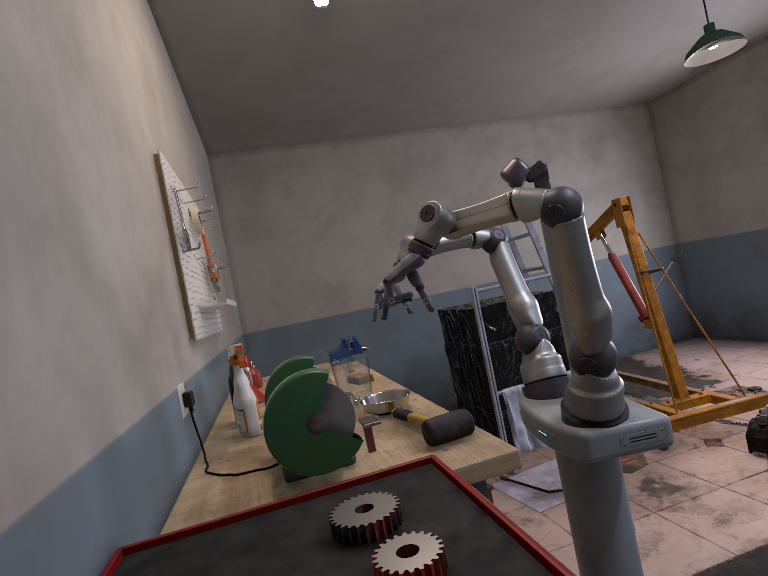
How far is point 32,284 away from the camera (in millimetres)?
555

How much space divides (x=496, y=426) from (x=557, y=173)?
3132mm

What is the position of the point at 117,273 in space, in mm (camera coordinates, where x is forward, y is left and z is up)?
(893, 502, 27)

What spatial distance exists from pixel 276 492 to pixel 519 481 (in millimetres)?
2195

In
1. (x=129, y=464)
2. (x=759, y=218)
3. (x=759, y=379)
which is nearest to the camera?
(x=129, y=464)

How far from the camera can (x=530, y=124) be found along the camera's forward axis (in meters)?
5.073

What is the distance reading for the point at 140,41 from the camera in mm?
1736

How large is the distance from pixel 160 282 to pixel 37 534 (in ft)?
2.848

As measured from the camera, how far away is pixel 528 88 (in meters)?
4.240

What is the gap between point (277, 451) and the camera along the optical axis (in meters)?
0.841

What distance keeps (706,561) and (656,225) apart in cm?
442.6

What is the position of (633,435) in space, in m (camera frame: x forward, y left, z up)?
(1.123, -0.591, -0.349)

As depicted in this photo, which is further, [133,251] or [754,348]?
[754,348]

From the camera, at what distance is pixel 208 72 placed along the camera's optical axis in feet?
9.490

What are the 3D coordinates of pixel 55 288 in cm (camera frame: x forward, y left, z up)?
(61.4, 42.5, -0.1)

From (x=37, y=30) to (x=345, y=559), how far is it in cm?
87.7

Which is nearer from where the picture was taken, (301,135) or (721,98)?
(301,135)

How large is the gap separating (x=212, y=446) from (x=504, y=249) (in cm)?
111.5

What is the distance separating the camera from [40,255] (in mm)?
590

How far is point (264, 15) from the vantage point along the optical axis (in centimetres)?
244.9

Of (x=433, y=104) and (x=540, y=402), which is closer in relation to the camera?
(x=540, y=402)

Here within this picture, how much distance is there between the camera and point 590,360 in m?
1.103

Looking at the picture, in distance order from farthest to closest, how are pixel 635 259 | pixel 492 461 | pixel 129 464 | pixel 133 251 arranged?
1. pixel 635 259
2. pixel 133 251
3. pixel 492 461
4. pixel 129 464
